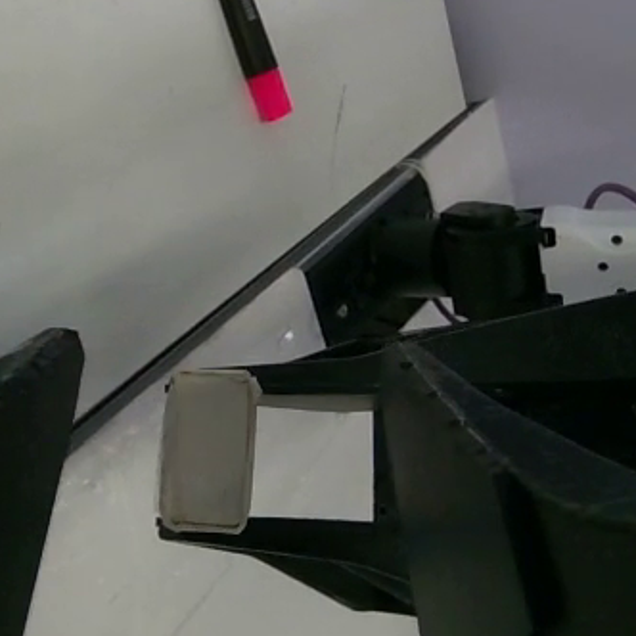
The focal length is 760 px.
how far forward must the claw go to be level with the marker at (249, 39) 345 millimetres
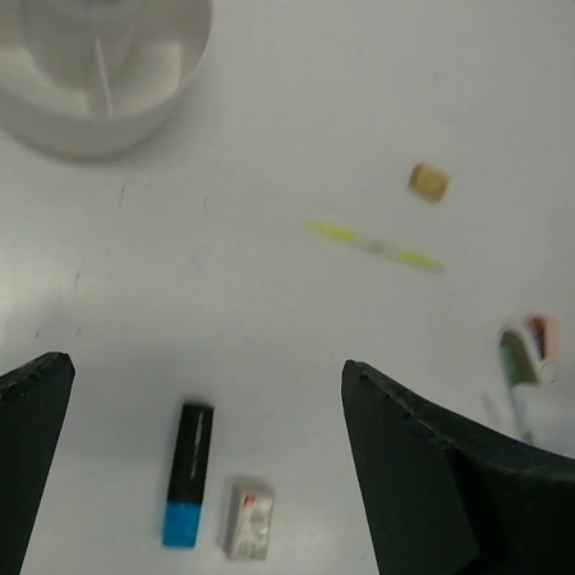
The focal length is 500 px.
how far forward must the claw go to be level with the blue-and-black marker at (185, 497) 44 millimetres
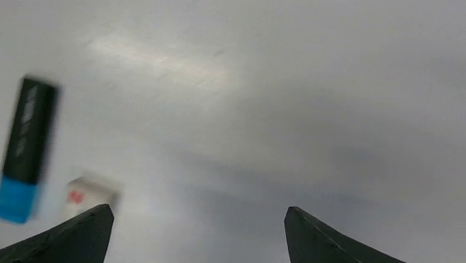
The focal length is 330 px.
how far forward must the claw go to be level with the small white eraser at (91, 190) 54 millimetres
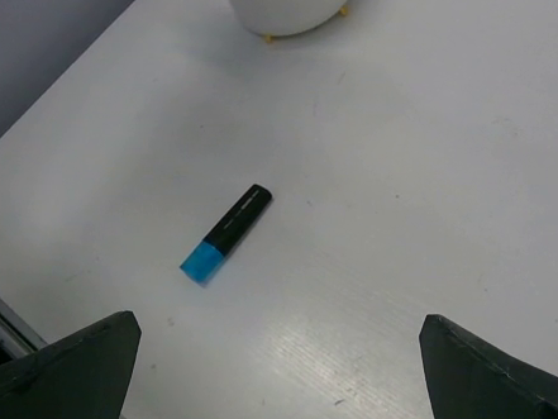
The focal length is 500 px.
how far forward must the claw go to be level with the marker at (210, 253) 204 millimetres
